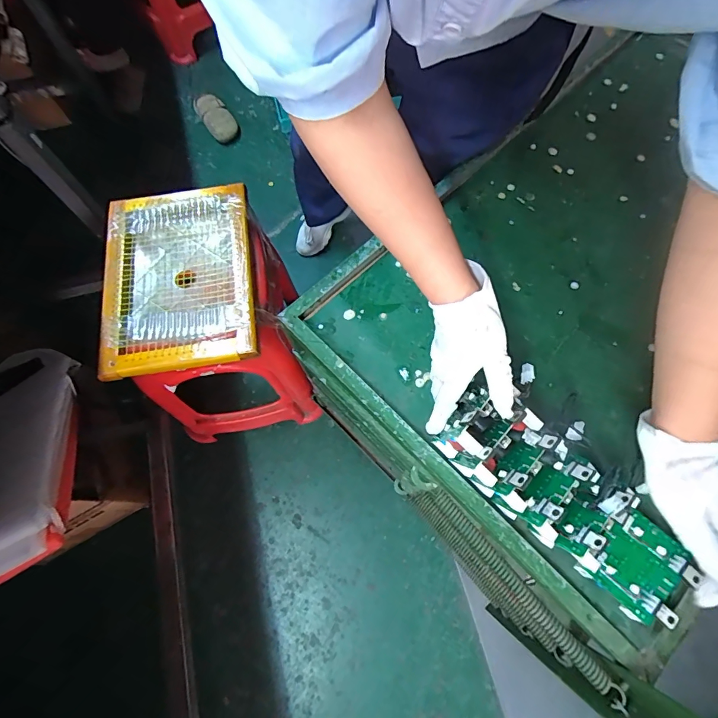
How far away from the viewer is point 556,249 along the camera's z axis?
0.575 meters

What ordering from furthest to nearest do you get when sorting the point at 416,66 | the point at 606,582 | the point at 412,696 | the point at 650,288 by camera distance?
1. the point at 412,696
2. the point at 650,288
3. the point at 416,66
4. the point at 606,582

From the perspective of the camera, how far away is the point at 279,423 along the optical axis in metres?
1.050

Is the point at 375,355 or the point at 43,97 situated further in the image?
the point at 43,97

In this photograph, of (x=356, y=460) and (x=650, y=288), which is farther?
(x=356, y=460)

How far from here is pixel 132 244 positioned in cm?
71.6

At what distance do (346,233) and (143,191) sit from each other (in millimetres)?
878

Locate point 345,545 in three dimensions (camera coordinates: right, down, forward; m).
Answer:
(-0.031, 0.440, 0.962)

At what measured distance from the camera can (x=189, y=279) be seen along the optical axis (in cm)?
68.6

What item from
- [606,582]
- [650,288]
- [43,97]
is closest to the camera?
[606,582]

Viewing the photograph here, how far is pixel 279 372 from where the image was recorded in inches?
33.61

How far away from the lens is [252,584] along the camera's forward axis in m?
0.964

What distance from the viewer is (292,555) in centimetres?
96.5

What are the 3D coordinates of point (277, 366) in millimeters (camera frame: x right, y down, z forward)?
(-167, 15, 837)

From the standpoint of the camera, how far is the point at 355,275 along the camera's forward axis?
1.832 ft

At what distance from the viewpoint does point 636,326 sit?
0.528 m

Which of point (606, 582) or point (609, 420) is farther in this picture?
point (609, 420)

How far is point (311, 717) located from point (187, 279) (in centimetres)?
92.3

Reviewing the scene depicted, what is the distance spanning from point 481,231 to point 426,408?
11.13 inches

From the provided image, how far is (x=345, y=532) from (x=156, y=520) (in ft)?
1.356

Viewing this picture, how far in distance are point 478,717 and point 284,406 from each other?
780mm

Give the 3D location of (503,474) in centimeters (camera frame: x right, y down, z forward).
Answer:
(14.8, 11.8, 41.7)

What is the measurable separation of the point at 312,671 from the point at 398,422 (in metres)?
0.741
